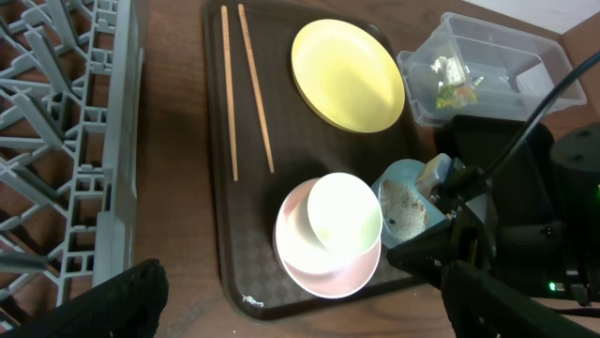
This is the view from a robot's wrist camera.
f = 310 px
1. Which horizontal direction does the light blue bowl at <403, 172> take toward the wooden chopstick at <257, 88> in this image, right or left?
Left.
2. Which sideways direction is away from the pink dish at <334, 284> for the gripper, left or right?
Left.
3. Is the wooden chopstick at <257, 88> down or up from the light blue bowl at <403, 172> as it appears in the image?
Up.
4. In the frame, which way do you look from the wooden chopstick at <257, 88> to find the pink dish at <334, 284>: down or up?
Down.
